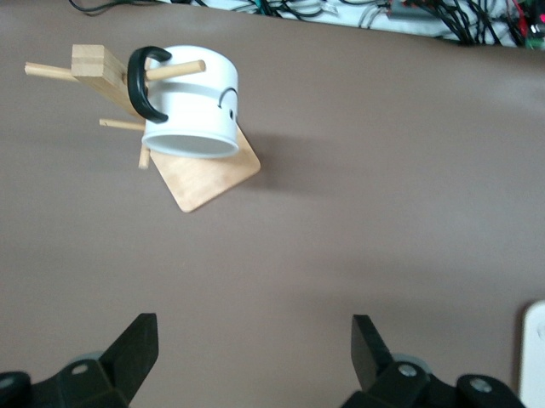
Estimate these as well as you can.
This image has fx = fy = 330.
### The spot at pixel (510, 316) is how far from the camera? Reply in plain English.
0.553 m from the camera.

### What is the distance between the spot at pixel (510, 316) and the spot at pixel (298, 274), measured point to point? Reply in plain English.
0.365 m

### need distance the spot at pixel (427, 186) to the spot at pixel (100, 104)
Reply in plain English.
Looks like 0.607 m.

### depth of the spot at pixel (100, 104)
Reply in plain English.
I'd say 0.602 m.

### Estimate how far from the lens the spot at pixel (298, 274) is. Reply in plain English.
0.572 m or so.

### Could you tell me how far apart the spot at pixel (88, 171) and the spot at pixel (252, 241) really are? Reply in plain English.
Approximately 0.327 m.

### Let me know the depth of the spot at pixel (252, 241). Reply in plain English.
Roughly 0.578 m.

